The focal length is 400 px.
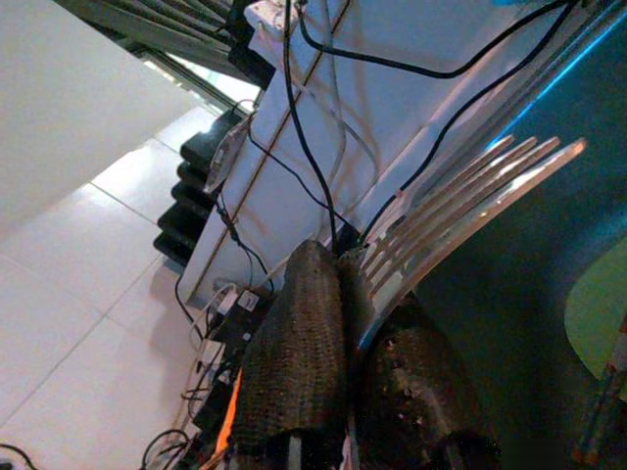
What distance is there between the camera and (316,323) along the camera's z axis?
65 mm

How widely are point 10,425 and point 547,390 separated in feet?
2.928

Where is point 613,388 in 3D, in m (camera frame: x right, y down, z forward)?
(0.239, 0.127, 0.312)

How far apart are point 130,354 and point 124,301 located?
0.132 m

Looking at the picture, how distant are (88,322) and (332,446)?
0.978 meters

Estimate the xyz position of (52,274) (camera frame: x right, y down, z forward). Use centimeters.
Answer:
(-60.5, 10.4, 89.4)

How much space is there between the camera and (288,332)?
6.3 centimetres

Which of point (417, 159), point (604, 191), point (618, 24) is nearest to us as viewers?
point (618, 24)

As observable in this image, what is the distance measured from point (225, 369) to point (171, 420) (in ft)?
0.699

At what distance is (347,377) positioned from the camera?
6.2 cm

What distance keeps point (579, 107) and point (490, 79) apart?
4.38 inches

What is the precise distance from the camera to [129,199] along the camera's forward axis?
1079 mm

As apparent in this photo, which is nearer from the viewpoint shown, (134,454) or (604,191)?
(604,191)

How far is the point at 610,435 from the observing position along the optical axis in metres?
0.300

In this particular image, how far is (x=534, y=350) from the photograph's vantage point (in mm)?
362

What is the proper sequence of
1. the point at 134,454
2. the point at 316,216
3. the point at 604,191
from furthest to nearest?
the point at 134,454 → the point at 316,216 → the point at 604,191

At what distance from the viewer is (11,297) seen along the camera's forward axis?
83.7 centimetres

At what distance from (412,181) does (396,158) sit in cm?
4.3

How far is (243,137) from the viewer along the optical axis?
580 millimetres

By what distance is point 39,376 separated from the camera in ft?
2.567

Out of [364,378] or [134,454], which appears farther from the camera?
[134,454]

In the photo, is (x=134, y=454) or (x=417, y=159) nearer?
(x=417, y=159)

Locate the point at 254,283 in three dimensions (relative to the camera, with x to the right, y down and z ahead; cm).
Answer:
(-12.9, 11.4, 82.9)
